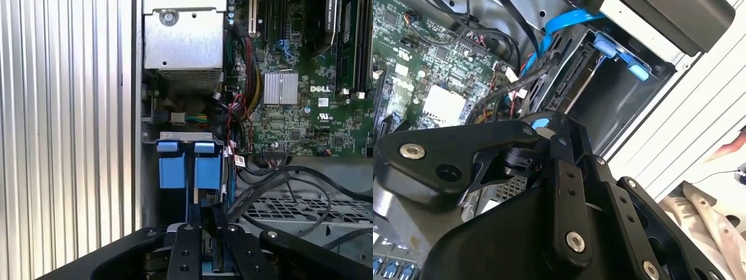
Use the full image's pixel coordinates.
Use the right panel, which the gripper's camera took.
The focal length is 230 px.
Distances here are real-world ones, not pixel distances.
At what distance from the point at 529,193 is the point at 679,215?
28.66 inches

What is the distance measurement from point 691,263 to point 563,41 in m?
0.165

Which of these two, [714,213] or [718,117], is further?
[714,213]

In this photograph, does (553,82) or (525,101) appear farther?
(525,101)

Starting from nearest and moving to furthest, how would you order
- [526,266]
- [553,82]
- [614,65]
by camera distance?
[526,266]
[553,82]
[614,65]

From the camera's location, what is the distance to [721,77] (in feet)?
1.130

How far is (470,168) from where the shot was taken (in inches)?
2.98

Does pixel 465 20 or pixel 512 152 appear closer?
pixel 512 152

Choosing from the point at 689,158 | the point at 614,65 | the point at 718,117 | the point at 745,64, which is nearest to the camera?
the point at 614,65

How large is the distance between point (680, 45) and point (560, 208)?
0.138 metres

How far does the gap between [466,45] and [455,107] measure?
85 millimetres

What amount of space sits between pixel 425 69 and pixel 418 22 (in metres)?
0.055

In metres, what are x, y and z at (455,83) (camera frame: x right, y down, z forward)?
(-0.135, -0.072, 0.301)

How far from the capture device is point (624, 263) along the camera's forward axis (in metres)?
0.068

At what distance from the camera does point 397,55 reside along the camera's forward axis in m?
0.278

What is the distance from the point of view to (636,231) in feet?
0.256

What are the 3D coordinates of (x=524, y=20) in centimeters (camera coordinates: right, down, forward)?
(-2.8, -9.6, 18.5)

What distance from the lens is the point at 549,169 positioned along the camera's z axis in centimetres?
9.8

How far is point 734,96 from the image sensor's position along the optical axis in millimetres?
364

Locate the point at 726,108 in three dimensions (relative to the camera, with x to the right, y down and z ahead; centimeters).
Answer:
(27.8, -5.0, 37.7)

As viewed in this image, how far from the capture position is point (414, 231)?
0.210 ft

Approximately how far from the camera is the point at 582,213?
7.7cm

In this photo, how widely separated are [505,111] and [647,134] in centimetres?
24.7
